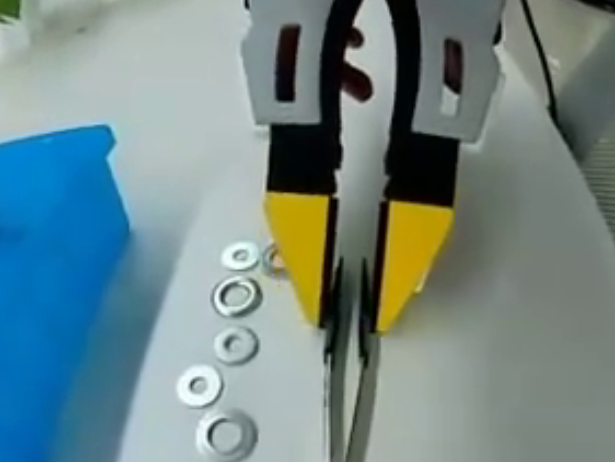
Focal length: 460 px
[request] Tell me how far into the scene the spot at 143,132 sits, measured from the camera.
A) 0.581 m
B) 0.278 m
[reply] B) 0.278 m
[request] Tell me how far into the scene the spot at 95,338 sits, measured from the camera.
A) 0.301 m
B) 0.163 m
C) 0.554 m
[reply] B) 0.163 m
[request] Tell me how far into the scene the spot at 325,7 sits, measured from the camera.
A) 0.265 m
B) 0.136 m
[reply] B) 0.136 m
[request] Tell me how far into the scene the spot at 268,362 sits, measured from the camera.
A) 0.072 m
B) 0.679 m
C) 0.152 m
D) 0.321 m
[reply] C) 0.152 m
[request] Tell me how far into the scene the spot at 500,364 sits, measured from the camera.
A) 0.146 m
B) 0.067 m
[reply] A) 0.146 m
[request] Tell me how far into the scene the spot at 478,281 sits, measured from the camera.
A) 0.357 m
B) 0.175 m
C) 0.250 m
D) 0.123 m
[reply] B) 0.175 m
